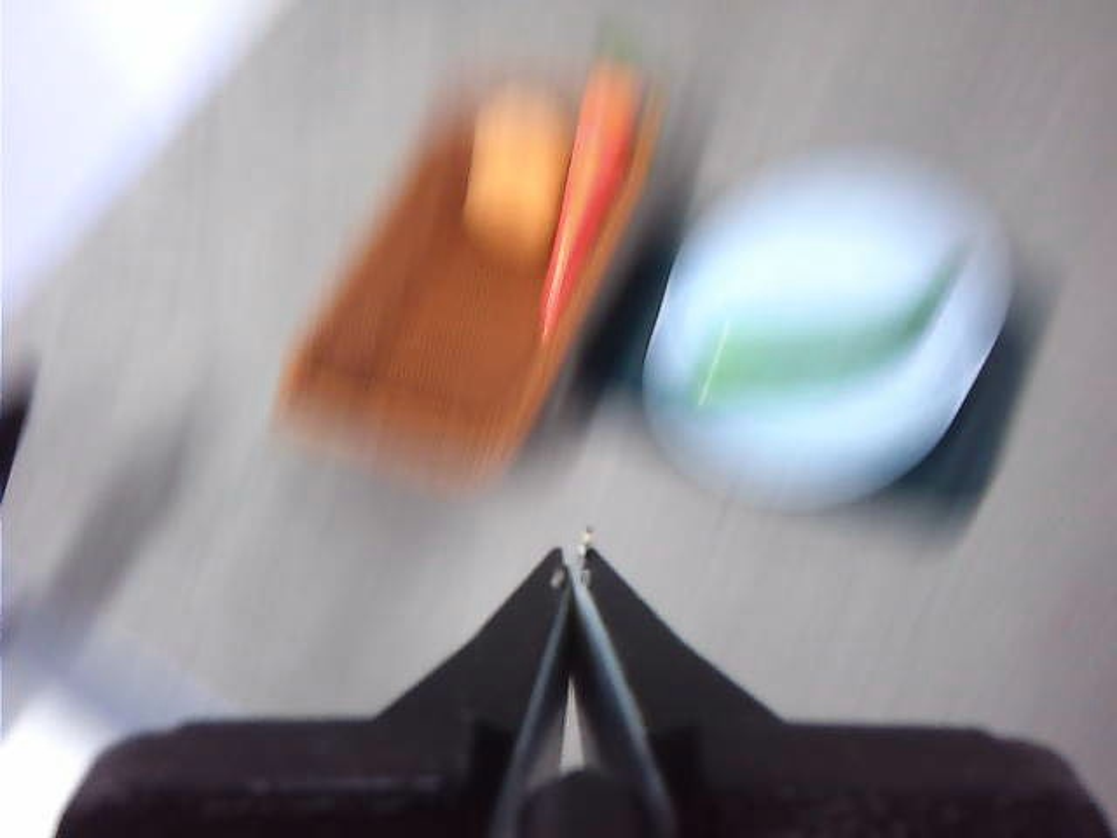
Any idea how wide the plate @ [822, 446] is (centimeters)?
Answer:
22.1 cm.
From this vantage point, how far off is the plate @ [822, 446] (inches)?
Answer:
19.0 in.
